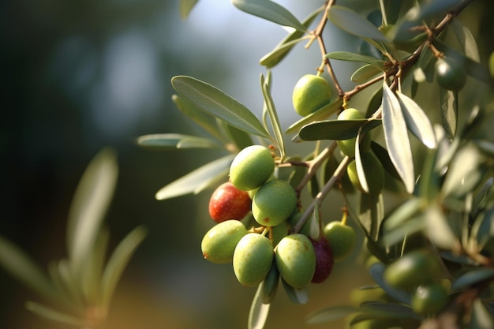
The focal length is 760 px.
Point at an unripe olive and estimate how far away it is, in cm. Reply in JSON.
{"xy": [411, 270], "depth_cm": 28.6}
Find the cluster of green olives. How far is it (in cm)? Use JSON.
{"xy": [269, 229], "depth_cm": 38.1}
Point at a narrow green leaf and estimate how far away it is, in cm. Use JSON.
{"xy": [91, 207], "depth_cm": 34.6}
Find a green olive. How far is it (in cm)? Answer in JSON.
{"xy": [311, 94], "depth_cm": 39.9}
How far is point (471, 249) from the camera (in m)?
0.30
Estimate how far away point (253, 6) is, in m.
0.40
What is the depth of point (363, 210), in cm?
43.2
